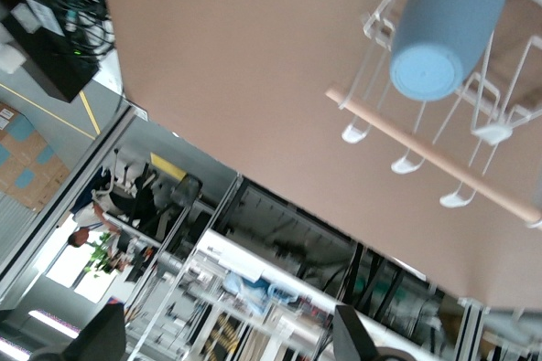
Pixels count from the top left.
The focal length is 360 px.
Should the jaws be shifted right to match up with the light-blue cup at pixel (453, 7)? Yep
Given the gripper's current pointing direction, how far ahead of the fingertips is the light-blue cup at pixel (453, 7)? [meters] 0.110
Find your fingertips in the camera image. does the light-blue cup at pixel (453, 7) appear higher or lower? Higher
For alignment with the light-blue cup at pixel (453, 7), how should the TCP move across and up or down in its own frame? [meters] 0.158 to the right; 0.189 up
